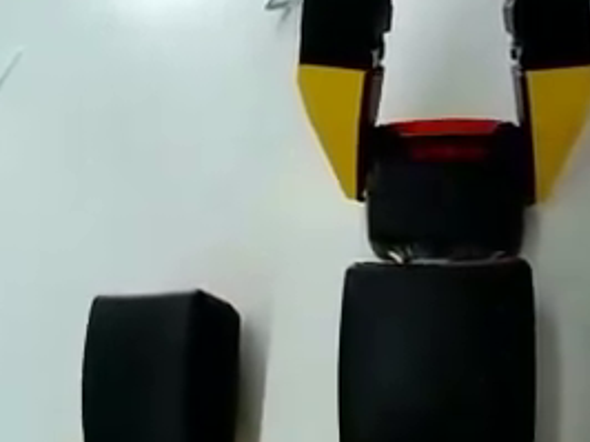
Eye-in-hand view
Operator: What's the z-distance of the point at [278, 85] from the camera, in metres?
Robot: 0.203 metres
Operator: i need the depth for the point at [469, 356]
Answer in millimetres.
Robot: 93 millimetres
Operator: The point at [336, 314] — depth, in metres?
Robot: 0.142 metres
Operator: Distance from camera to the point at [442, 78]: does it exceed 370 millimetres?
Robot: no
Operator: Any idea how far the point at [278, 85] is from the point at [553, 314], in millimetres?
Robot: 147 millimetres
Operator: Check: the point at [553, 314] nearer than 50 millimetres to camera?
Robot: no
